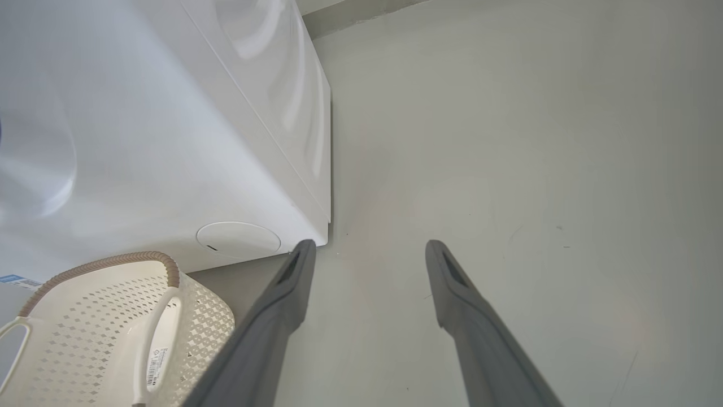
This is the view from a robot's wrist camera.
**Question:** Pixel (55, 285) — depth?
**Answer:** 0.370m

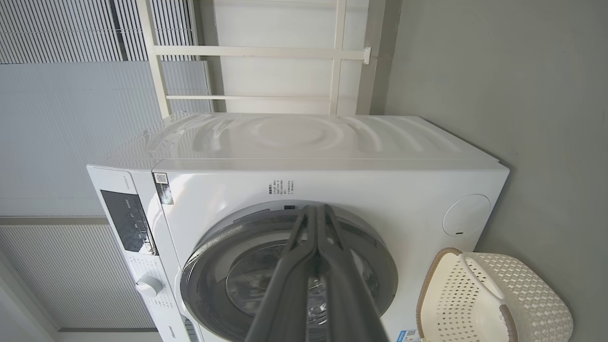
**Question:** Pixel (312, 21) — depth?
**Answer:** 1.056m

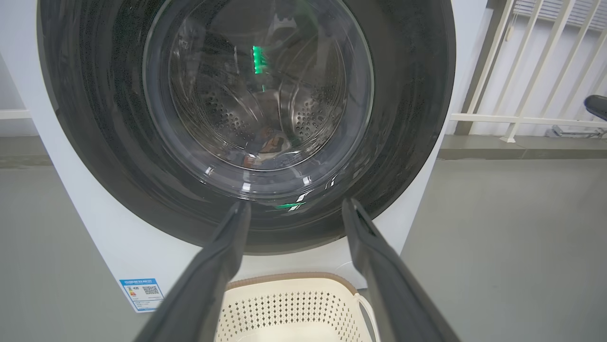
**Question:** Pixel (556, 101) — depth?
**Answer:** 1.351m

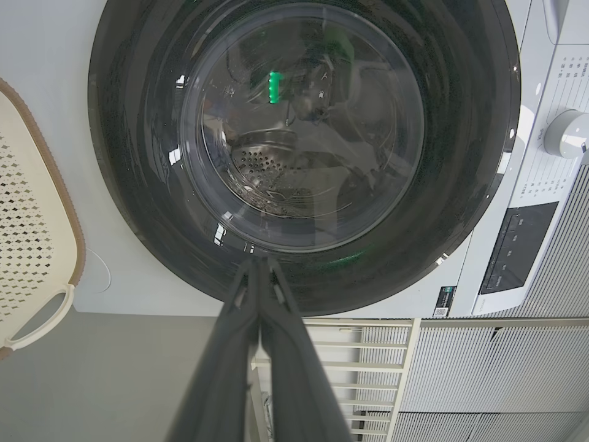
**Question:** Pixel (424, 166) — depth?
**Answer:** 0.372m

